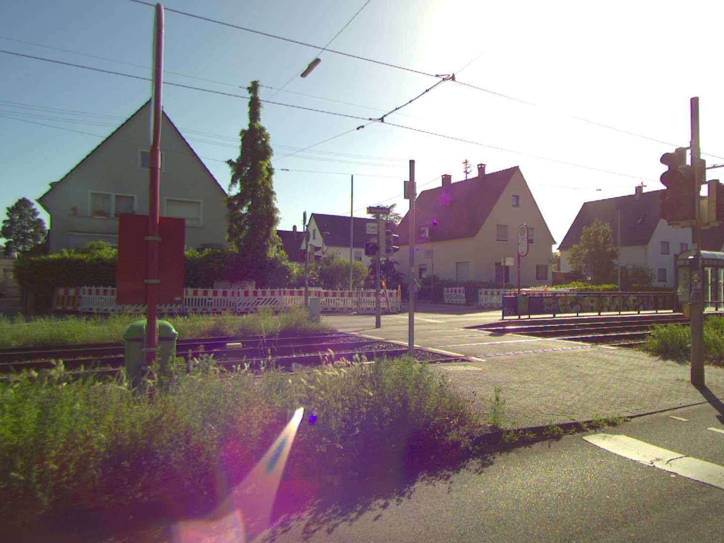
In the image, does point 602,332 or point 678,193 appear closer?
point 678,193

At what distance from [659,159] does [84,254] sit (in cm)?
2106

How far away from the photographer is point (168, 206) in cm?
2819

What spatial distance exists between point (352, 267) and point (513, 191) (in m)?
20.2

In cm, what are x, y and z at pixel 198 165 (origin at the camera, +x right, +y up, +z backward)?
(-941, 592, -2881)

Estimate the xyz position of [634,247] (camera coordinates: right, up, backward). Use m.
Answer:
(28.74, 2.40, -48.83)

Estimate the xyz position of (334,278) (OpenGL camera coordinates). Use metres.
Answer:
(-1.51, -0.37, -27.41)

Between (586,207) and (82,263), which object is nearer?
(82,263)

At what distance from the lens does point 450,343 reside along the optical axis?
379 inches

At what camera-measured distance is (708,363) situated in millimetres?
7915

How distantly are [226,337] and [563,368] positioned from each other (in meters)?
8.00

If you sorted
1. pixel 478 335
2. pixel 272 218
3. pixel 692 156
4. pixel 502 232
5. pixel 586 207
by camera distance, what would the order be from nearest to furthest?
1. pixel 692 156
2. pixel 478 335
3. pixel 272 218
4. pixel 502 232
5. pixel 586 207

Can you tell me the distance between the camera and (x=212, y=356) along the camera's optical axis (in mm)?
9329

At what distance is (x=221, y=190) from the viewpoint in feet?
96.3

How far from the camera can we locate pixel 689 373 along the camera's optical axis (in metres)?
6.70

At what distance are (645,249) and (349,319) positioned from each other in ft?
142

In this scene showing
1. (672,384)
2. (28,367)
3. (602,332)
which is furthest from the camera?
(602,332)

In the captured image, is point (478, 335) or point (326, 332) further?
point (326, 332)

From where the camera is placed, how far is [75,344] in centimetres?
1058

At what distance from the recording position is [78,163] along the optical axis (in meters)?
26.2

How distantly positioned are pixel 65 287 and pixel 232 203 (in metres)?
7.82

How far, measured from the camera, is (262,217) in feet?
78.4

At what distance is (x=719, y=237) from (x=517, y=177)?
32.6 meters
